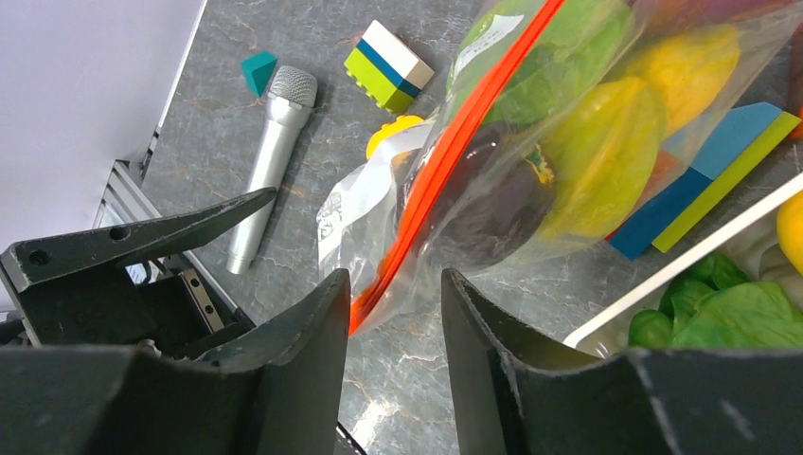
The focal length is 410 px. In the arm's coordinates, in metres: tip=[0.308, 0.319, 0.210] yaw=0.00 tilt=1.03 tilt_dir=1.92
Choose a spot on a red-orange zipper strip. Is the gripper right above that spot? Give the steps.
Red-orange zipper strip: at (430, 182)
Going straight down, the gripper lands at: (395, 274)
Offset right in the image ≈ 0.024 m
Offset up in the image ≈ 0.029 m
Image right, in the arm's axes = (cos(yaw), sin(yaw)) = (cos(0.00), sin(0.00)) = (1.000, 0.000)
Image up, in the arm's axes = (-sin(yaw), cos(yaw)) = (0.000, 1.000)
Move = offset right * image right + offset up * image up = 0.024 * (1.000, 0.000) + 0.029 * (0.000, 1.000) = (0.024, 0.029) m
New position = tip + move = (0.308, 0.319) + (0.024, 0.029) = (0.332, 0.348) m
Distance to move = sqrt(0.024^2 + 0.029^2) = 0.038 m
Lined up (within 0.02 m)? 0.038 >= 0.02, so no
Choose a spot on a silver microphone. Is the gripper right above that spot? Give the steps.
Silver microphone: at (294, 87)
Going straight down, the gripper lands at: (395, 274)
Offset right in the image ≈ -0.207 m
Offset up in the image ≈ 0.165 m
Image right, in the arm's axes = (cos(yaw), sin(yaw)) = (cos(0.00), sin(0.00)) = (1.000, 0.000)
Image up, in the arm's axes = (-sin(yaw), cos(yaw)) = (0.000, 1.000)
Move = offset right * image right + offset up * image up = -0.207 * (1.000, 0.000) + 0.165 * (0.000, 1.000) = (-0.207, 0.165) m
New position = tip + move = (0.308, 0.319) + (-0.207, 0.165) = (0.101, 0.484) m
Distance to move = sqrt((-0.207)^2 + 0.165^2) = 0.265 m
Lined up (within 0.02 m)? 0.265 >= 0.02, so no
